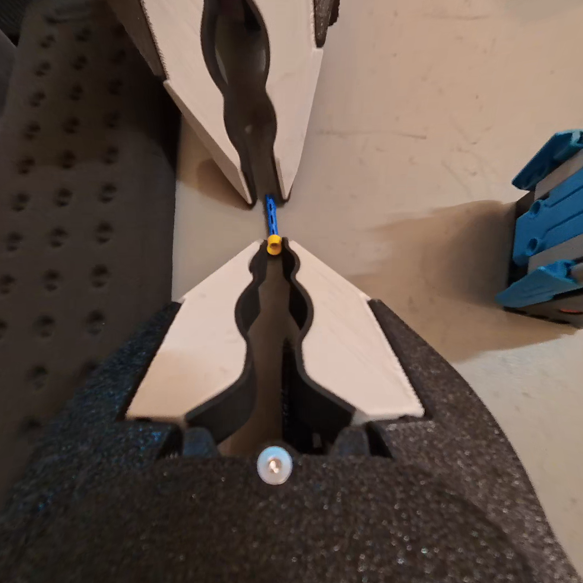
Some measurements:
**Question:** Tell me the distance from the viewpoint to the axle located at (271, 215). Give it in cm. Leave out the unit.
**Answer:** 15.3

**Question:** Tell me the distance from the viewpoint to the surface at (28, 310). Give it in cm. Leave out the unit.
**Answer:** 13.4

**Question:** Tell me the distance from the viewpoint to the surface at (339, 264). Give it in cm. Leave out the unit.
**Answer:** 15.0

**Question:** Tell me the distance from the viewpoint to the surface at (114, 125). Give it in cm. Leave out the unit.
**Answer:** 15.1

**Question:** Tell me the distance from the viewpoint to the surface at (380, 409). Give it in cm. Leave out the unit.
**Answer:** 6.7

